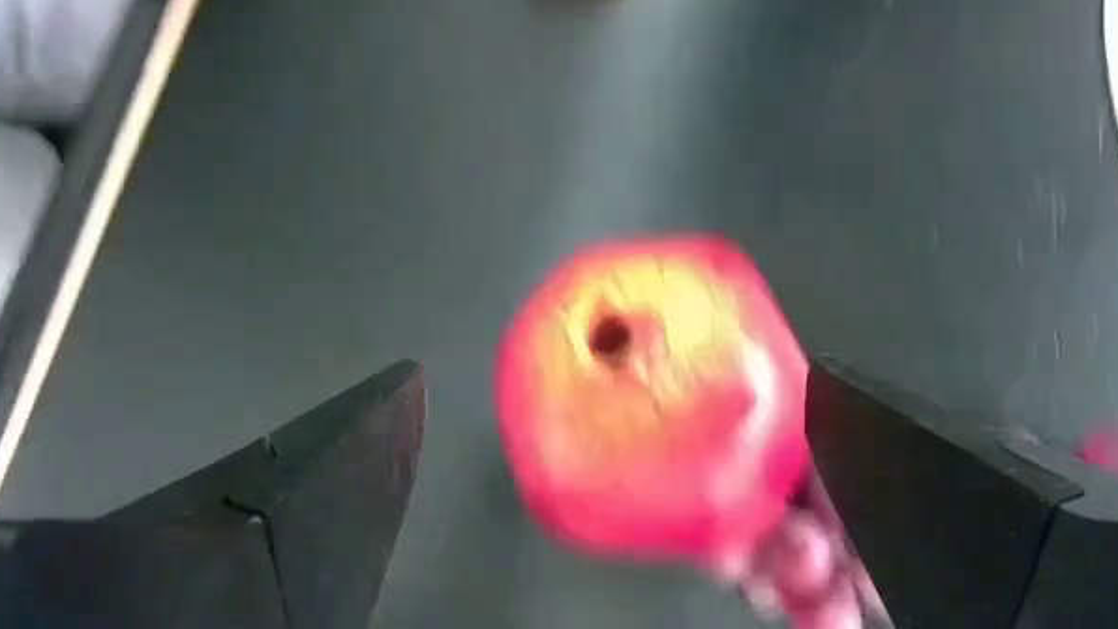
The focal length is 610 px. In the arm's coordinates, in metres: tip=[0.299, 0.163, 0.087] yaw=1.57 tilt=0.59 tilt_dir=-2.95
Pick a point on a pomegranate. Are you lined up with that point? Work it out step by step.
Pomegranate: at (649, 395)
Where the gripper would land: (632, 397)
Error right in the picture ≈ 0.003 m
Error up in the picture ≈ 0.000 m
Picture right, in the arm's axes = (cos(yaw), sin(yaw)) = (cos(1.57), sin(1.57)) = (0.001, 1.000)
Picture up, in the arm's axes = (-sin(yaw), cos(yaw)) = (-1.000, 0.001)
Move = error right * picture right + error up * picture up = 0.003 * (0.001, 1.000) + 0.000 * (-1.000, 0.001) = (0.000, 0.003) m
New position = tip + move = (0.299, 0.163) + (0.000, 0.003) = (0.299, 0.166) m
Length of the move = sqrt(0.000^2 + 0.003^2) = 0.003 m
Lined up (within 0.02 m)? 0.003 < 0.02, so yes
